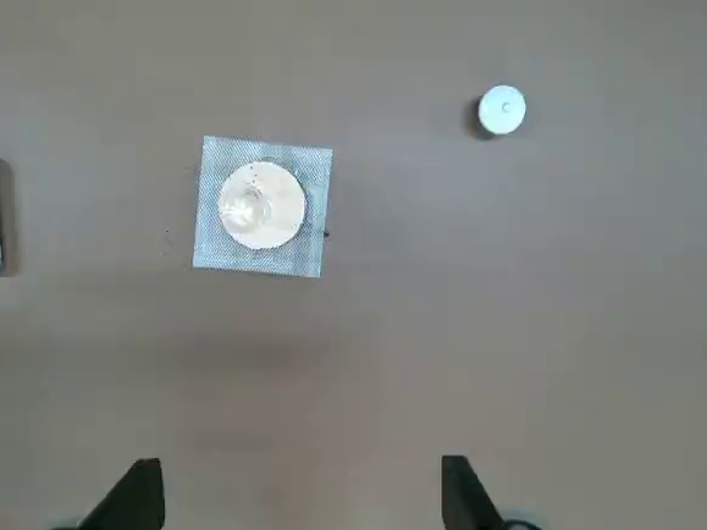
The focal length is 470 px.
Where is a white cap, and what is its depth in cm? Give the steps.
Location: (503, 105)
Endpoints: (502, 86), (502, 133)
Span in the image = 133 - 86 = 47 px
Real span ~ 5.1 cm
Distance from the camera = focal length * real span / span in the image = 470 * 5.1 / 47 = 51.0 cm
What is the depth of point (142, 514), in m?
0.127
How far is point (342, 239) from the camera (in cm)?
58.8
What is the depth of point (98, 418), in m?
0.632
